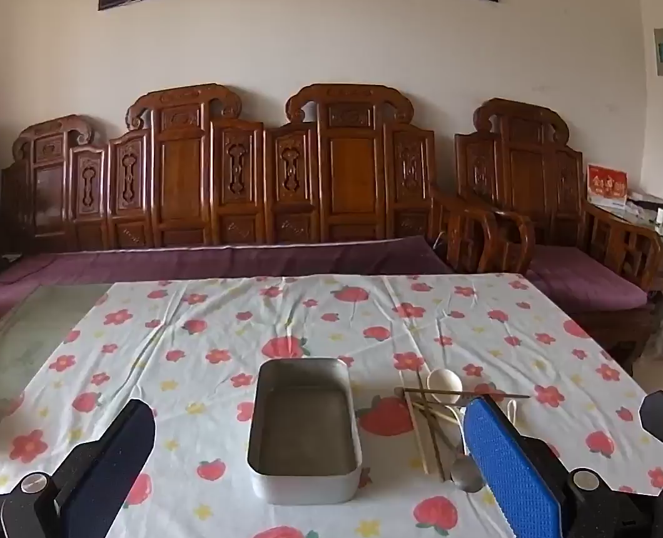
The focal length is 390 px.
What's the z-distance of pixel (114, 133) from the camera? (Unit: feet)
It's about 4.8 feet away.
What depth does the camera see pixel (86, 192) at? (Unit: feet)
4.8 feet, roughly.
Where along the depth axis is pixel (38, 214), counting from the camera? (Unit: feet)
Estimated at 4.8 feet.
From pixel (114, 133), how far is pixel (86, 192)? (Unit: feet)
roughly 1.0 feet
Range to pixel (559, 318)? (Unit: feet)
Depth: 2.5 feet.
